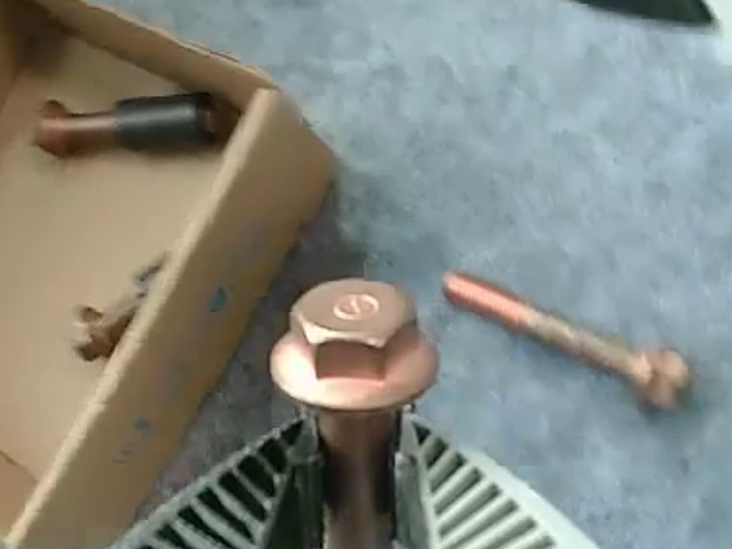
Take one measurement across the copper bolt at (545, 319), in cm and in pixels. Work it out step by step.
True size ~ 7.6 cm
Opposite edges: (451, 272), (687, 390)
Apparent size = sqrt((687 - 451)**2 + (390 - 272)**2) = 264 px
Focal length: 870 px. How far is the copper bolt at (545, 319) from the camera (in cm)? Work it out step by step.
Depth = focal length * true size / apparent size = 870 * 7.6 / 264 = 25.0 cm
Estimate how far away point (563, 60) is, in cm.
27.8
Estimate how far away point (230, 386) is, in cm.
29.1
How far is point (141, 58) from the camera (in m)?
0.306
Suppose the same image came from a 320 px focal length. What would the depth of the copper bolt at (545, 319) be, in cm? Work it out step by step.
Depth = focal length * true size / apparent size = 320 * 7.6 / 264 = 9.2 cm
